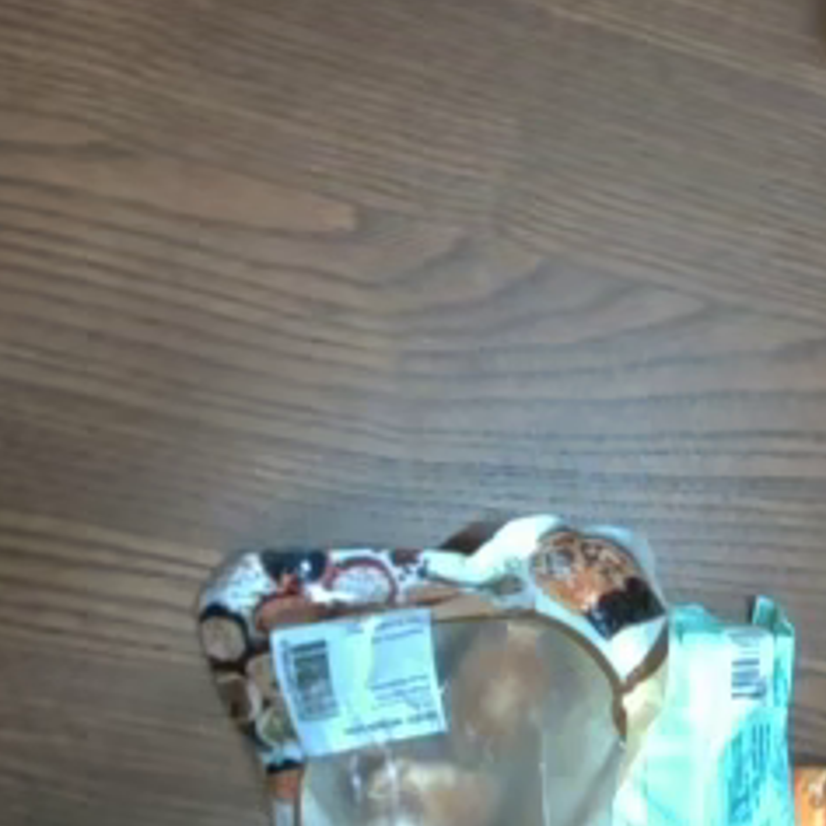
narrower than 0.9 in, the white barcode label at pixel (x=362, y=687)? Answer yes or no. No.
